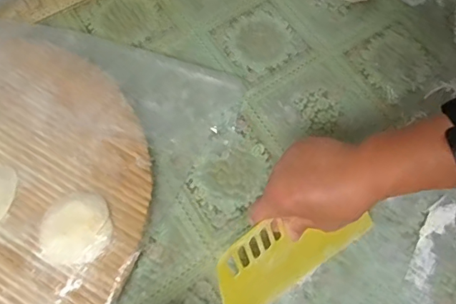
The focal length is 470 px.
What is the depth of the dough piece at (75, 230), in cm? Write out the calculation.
Edges: (77, 193), (77, 267)
True size ≈ 7.3 cm
Size in the image = 267 - 193 = 74 px
Distance from the camera = focal length × true size / size in the image = 470 × 7.3 / 74 = 46.4 cm
